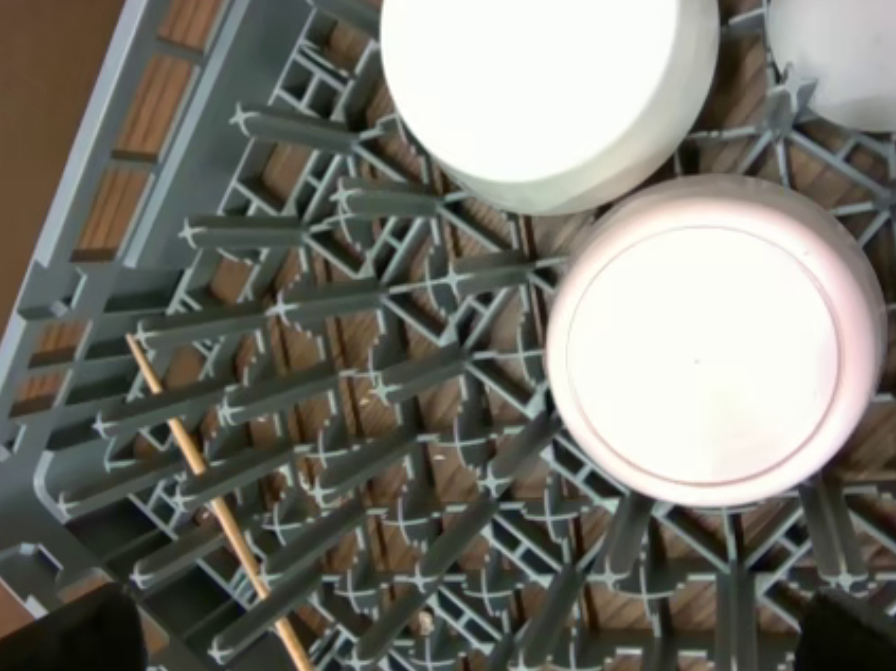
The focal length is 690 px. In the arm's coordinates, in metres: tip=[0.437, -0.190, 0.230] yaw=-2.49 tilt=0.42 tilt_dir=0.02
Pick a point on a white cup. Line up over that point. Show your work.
White cup: at (551, 89)
Where the gripper would land: (615, 403)
Gap right in the picture ≈ -0.025 m
Gap up in the picture ≈ 0.099 m
Picture right, in the arm's axes = (cos(yaw), sin(yaw)) = (cos(-2.49), sin(-2.49)) = (-0.795, -0.606)
Picture up, in the arm's axes = (-sin(yaw), cos(yaw)) = (0.606, -0.795)
Move = gap right × picture right + gap up × picture up = -0.025 × (-0.795, -0.606) + 0.099 × (0.606, -0.795) = (0.080, -0.064) m
Goal = tip + move = (0.437, -0.190) + (0.080, -0.064) = (0.517, -0.254) m
Length of the move = √(0.080² + (-0.064)²) = 0.102 m
Lined up to begin with (within 0.02 m)? 0.102 ≥ 0.02, so no
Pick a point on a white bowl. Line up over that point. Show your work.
White bowl: at (714, 369)
Where the gripper would land: (615, 403)
Gap right in the picture ≈ 0.030 m
Gap up in the picture ≈ 0.014 m
Picture right, in the arm's axes = (cos(yaw), sin(yaw)) = (cos(-2.49), sin(-2.49)) = (-0.795, -0.606)
Picture up, in the arm's axes = (-sin(yaw), cos(yaw)) = (0.606, -0.795)
Move = gap right × picture right + gap up × picture up = 0.030 × (-0.795, -0.606) + 0.014 × (0.606, -0.795) = (-0.015, -0.029) m
Goal = tip + move = (0.437, -0.190) + (-0.015, -0.029) = (0.422, -0.219) m
Length of the move = √((-0.015)² + (-0.029)²) = 0.033 m
Lined up to begin with (within 0.02 m)? 0.033 ≥ 0.02, so no
